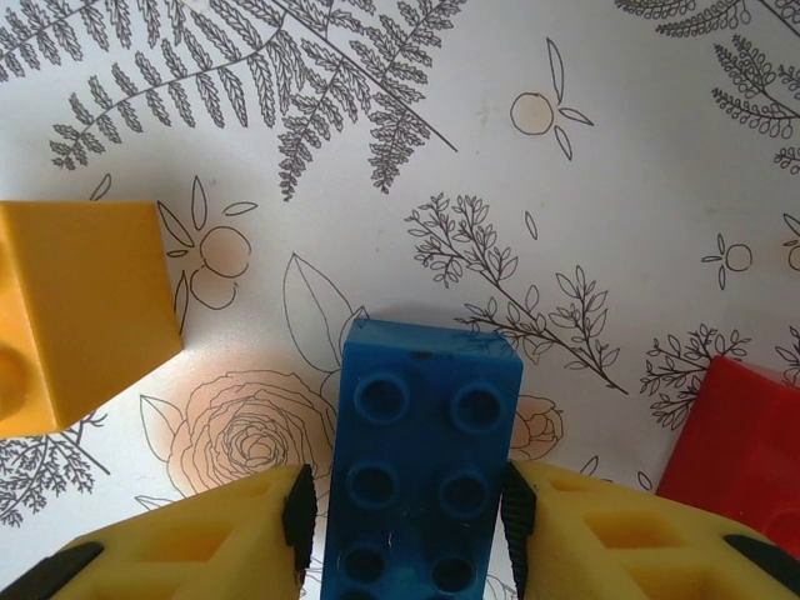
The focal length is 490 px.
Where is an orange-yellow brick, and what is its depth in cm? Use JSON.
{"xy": [88, 318], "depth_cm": 7.4}
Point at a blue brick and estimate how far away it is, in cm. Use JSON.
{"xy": [429, 394], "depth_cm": 8.6}
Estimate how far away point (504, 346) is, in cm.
9.3
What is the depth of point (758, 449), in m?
0.09
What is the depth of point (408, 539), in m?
0.09
